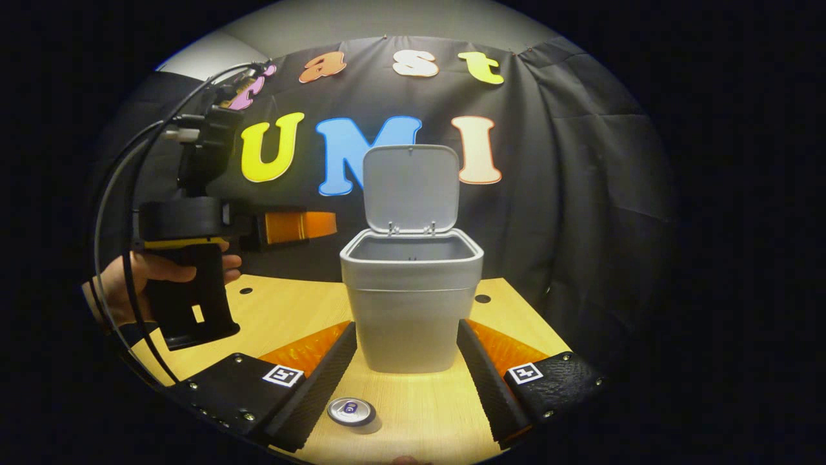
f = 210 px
width of the white desktop bin? [centimeters] Return JSON.
Answer:
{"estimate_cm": 17.7}
What distance separates the lid at pixel [411, 172] from the camera? [centimeters] Return JSON.
Answer:
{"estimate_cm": 37.7}
In this picture, how far from the camera is the white desktop bin? [centimeters] Return JSON.
Answer:
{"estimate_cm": 42.1}
width of the lid at pixel [411, 172]? [centimeters] Return JSON.
Answer:
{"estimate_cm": 18.9}
